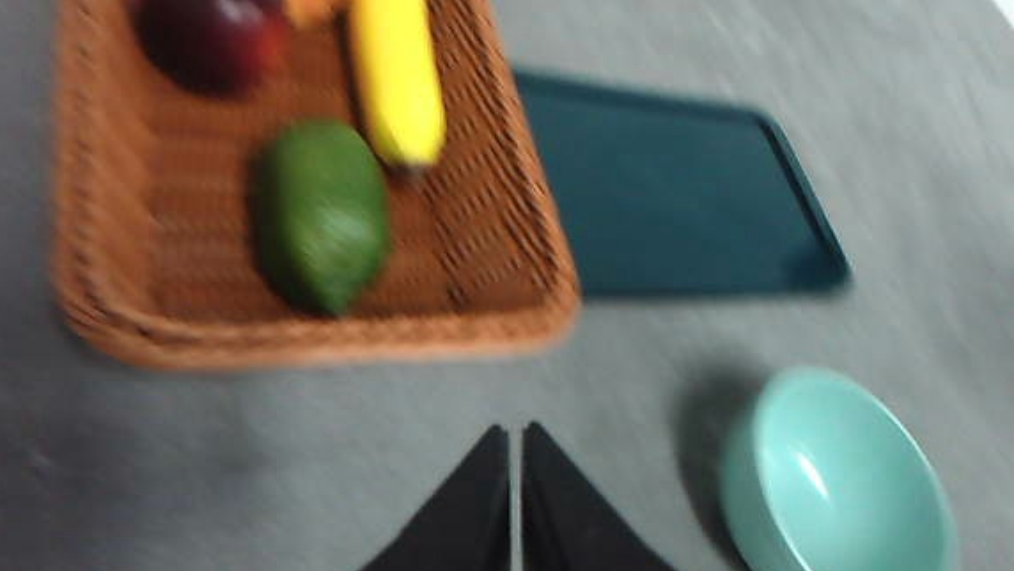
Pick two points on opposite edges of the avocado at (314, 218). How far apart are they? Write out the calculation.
Actual size: about 5.7 cm
Opposite edges: (252, 222), (389, 214)
Apparent size = sqrt((389 - 252)^2 + (222 - 214)^2) = 137 px
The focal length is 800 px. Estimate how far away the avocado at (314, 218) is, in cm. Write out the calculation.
Distance from the camera = focal length * actual size / apparent size = 800 * 5.7 / 137 = 33.3 cm
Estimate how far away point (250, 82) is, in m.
0.362
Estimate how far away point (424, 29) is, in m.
0.411
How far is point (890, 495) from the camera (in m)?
0.421
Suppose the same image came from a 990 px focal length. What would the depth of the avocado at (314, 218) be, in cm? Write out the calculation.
Distance from the camera = focal length * actual size / apparent size = 990 * 5.7 / 137 = 41.2 cm
